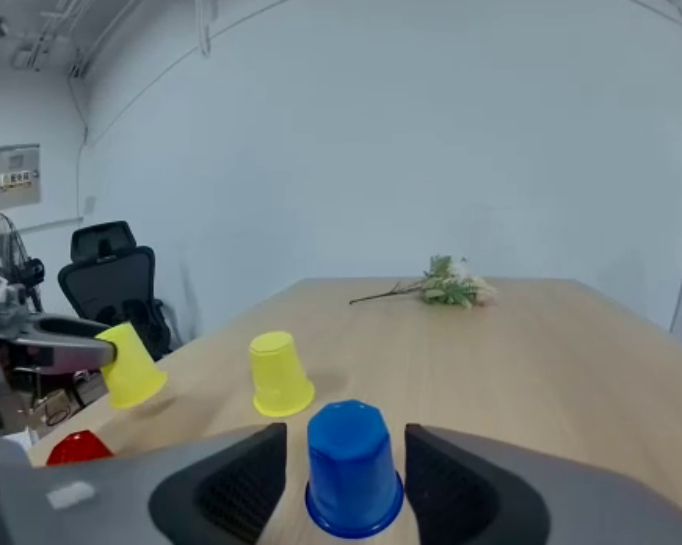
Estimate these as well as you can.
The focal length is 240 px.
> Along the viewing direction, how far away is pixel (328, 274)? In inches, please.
40.2 in
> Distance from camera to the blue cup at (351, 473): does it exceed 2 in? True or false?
true
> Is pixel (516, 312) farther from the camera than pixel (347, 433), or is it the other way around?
pixel (516, 312)
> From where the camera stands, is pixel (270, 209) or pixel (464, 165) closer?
pixel (464, 165)
